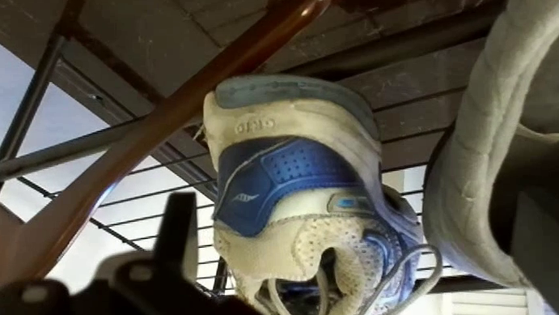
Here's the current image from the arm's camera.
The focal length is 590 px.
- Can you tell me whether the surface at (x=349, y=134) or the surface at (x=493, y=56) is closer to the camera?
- The surface at (x=493, y=56)
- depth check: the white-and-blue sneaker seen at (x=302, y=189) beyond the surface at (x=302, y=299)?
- No
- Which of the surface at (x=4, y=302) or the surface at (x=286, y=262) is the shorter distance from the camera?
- The surface at (x=4, y=302)
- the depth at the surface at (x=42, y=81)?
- 508mm
